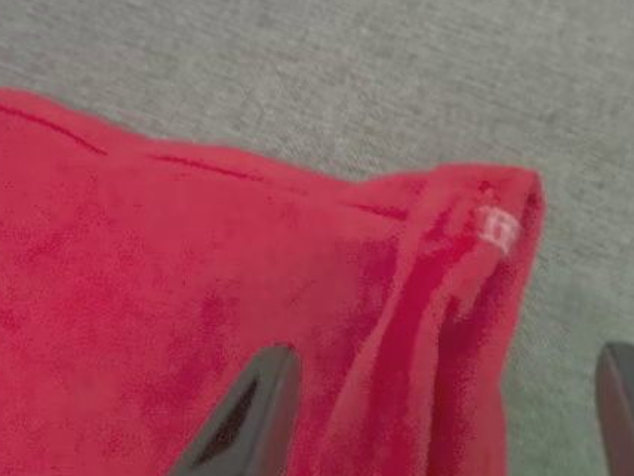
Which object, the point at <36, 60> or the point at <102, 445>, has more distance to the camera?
Comparing the point at <102, 445> and the point at <36, 60>, the more distant object is the point at <36, 60>.
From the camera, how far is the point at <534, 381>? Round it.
Relative to the camera, the point at <534, 381> sits at a depth of 14 cm.
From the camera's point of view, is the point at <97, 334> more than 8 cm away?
yes
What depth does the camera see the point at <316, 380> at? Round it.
Relative to the camera, the point at <316, 380> sits at a depth of 14 cm.
